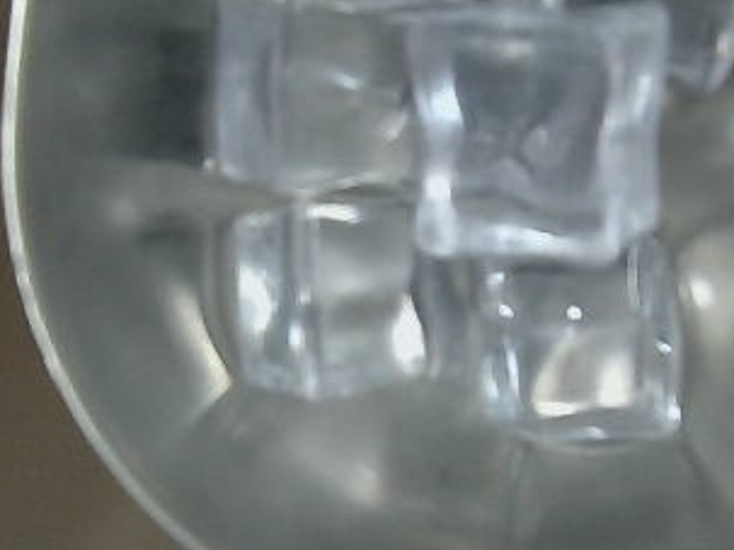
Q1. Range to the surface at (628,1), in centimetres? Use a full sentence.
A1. In camera coordinates, the surface at (628,1) has a depth of 11.6 centimetres.

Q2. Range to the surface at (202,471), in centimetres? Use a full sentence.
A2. In camera coordinates, the surface at (202,471) has a depth of 9.9 centimetres.

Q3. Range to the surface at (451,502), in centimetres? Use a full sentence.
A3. In camera coordinates, the surface at (451,502) has a depth of 10.1 centimetres.

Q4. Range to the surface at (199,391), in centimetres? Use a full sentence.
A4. In camera coordinates, the surface at (199,391) has a depth of 10.6 centimetres.

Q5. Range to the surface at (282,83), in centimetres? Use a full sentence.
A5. In camera coordinates, the surface at (282,83) has a depth of 11.7 centimetres.

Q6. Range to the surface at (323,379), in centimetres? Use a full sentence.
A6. In camera coordinates, the surface at (323,379) has a depth of 10.9 centimetres.

